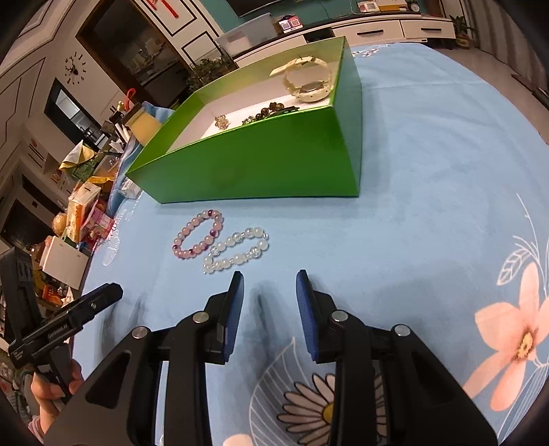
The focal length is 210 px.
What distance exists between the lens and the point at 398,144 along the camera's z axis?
0.479 feet

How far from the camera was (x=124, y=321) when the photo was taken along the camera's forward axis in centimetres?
19.1

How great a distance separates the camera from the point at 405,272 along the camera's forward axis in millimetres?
101

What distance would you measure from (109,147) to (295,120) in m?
0.658

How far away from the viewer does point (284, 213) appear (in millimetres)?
165

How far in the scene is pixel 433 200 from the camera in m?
0.111

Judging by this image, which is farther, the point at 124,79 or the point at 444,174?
the point at 124,79

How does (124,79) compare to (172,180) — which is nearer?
(172,180)

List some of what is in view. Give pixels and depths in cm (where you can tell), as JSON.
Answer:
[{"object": "clear-and-white glassy bead bracelet", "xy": [237, 253]}, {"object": "cream strapped wristwatch", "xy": [311, 81], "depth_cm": 24.5}, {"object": "green open-topped cardboard box", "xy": [261, 161], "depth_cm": 13.9}, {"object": "pink-and-purple round-bead bracelet", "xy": [199, 239]}]

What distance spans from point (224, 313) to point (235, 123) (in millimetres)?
296

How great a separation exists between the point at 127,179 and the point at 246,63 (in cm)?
155.9

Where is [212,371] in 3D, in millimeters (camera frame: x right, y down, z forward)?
(-42, 106, 119)

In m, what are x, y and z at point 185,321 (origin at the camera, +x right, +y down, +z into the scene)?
(-0.035, 0.040, 0.074)

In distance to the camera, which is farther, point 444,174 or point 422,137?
point 422,137

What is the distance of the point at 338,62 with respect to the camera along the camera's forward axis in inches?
4.61

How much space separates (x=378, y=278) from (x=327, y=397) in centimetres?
7.5

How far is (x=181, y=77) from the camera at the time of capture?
2784 millimetres

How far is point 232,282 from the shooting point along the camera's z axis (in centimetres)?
10.8
